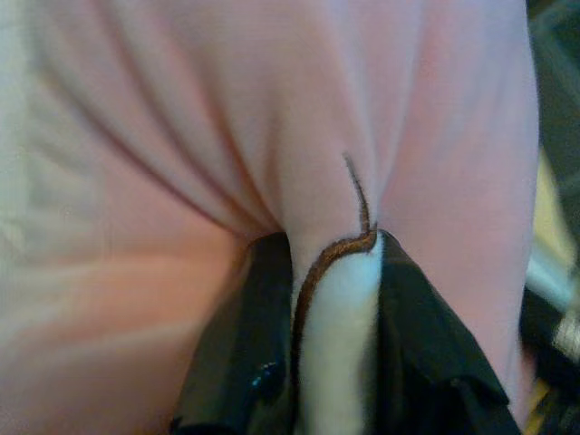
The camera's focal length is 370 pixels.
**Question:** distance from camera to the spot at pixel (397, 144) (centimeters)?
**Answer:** It's about 8.7 centimeters away.

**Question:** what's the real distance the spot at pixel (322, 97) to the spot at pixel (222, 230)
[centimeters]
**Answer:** Somewhere around 3.9 centimeters.

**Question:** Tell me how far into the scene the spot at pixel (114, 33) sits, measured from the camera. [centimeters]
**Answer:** I'd estimate 7.7 centimeters.

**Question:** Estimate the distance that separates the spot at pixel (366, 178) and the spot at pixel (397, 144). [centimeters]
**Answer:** Somewhere around 2.1 centimeters.

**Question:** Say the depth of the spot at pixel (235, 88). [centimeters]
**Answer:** It's about 7.3 centimeters away.

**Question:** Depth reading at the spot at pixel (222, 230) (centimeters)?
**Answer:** Maybe 9.0 centimeters.

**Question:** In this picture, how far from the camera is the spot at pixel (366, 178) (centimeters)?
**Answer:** The spot at pixel (366, 178) sits about 7.2 centimeters away.

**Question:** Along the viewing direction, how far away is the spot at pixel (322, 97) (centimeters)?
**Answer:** The depth is 7.0 centimeters.

